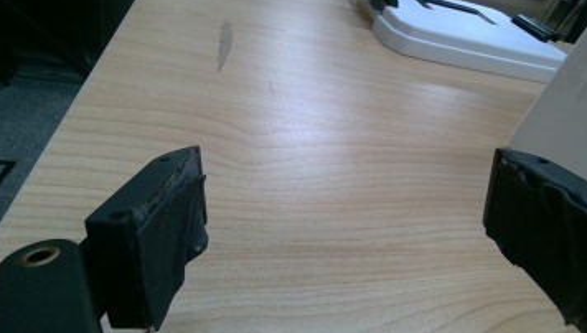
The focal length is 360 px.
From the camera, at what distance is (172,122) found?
189 millimetres

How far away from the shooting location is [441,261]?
160 mm

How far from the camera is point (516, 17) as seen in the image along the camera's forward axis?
465 mm

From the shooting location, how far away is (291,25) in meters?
0.335

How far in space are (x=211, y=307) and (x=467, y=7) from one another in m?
0.511

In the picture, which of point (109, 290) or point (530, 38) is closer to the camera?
point (109, 290)

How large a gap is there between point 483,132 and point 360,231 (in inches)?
6.44

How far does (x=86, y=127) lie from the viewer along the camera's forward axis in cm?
17.2

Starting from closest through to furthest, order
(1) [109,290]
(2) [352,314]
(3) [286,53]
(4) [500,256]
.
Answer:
(1) [109,290], (2) [352,314], (4) [500,256], (3) [286,53]

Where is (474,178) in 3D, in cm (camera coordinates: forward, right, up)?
(21.5, 11.2, -0.8)

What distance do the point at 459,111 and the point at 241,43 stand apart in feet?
0.598

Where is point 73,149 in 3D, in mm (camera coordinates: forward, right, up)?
(161, -96, 8)

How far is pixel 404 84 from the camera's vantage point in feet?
0.971

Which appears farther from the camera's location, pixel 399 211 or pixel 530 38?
pixel 530 38

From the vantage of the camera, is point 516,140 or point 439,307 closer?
point 439,307

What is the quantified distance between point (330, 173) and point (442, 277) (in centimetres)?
7.2

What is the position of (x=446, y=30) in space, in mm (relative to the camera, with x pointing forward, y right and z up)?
(355, 156, 139)

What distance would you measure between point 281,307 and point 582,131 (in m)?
0.193

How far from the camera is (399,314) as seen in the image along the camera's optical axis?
5.33 inches

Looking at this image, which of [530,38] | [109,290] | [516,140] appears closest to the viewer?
[109,290]

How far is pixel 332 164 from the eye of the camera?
0.637ft

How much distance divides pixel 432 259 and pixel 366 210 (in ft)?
0.122

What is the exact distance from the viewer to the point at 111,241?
6.6 cm
